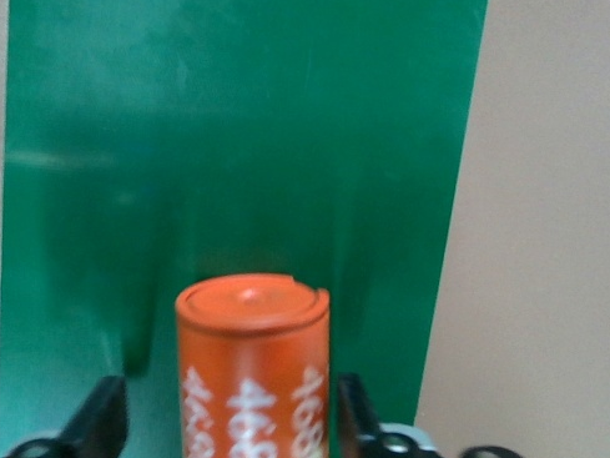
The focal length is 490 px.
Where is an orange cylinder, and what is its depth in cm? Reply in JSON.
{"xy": [253, 388], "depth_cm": 12.8}
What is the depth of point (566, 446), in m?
0.28
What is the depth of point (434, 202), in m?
0.17
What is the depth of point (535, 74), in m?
0.24
